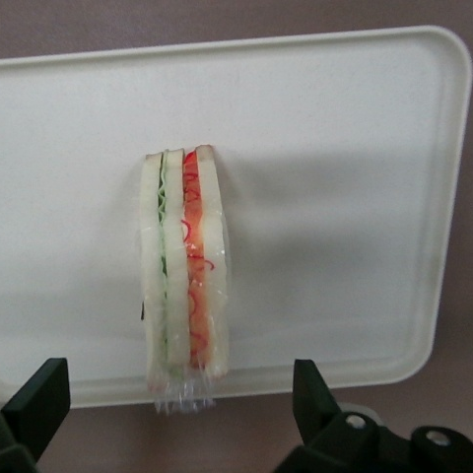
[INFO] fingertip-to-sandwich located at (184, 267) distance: 5.3 centimetres
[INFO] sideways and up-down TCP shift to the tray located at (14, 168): left by 12.2 centimetres, up by 8.5 centimetres
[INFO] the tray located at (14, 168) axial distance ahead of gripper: 11.2 centimetres
